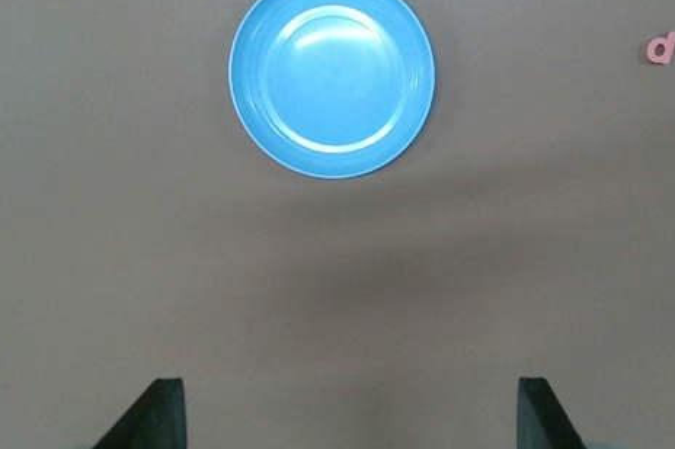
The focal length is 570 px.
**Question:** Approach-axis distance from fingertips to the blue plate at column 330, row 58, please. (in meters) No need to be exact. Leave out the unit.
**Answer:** 0.41

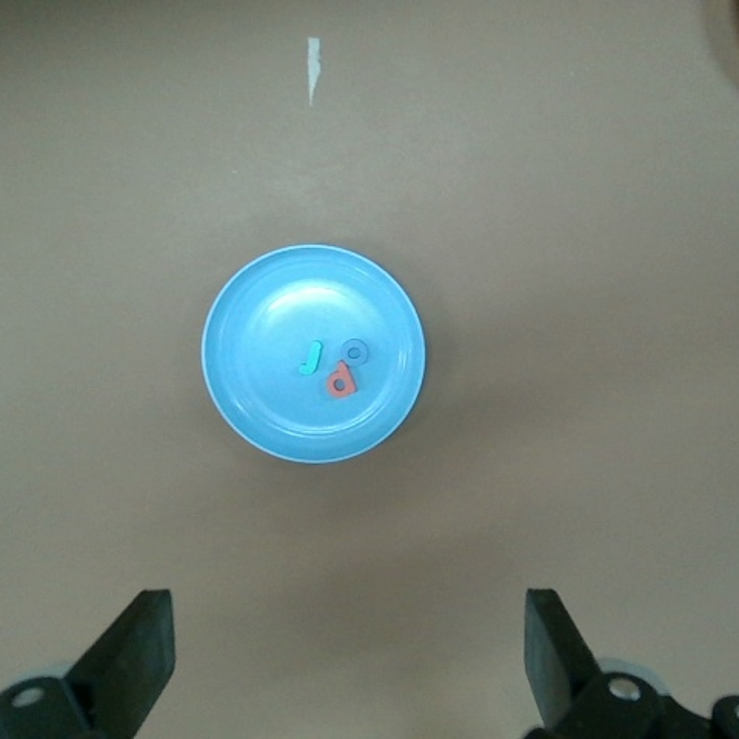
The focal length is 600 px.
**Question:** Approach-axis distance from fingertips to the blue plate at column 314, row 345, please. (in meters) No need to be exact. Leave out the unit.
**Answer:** 0.39

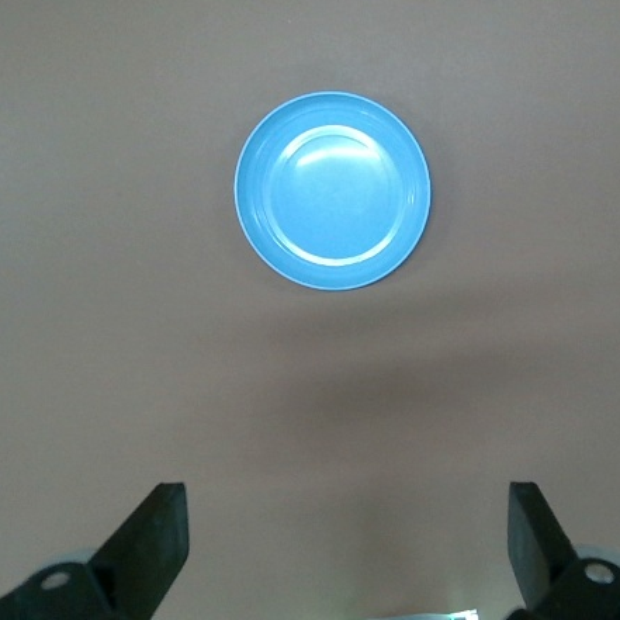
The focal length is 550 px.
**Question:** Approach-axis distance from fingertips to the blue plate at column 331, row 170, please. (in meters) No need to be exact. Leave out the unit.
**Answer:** 0.41

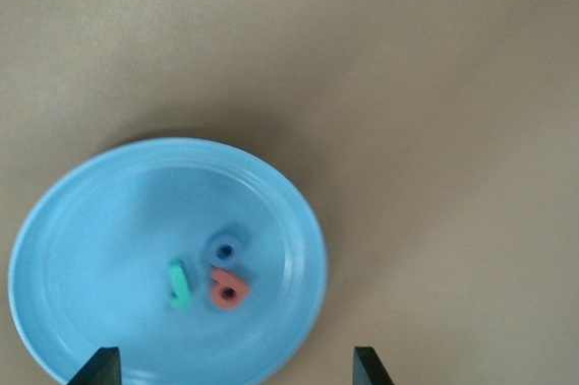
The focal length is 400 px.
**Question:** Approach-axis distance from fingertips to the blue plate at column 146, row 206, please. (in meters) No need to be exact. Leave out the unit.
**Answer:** 0.10

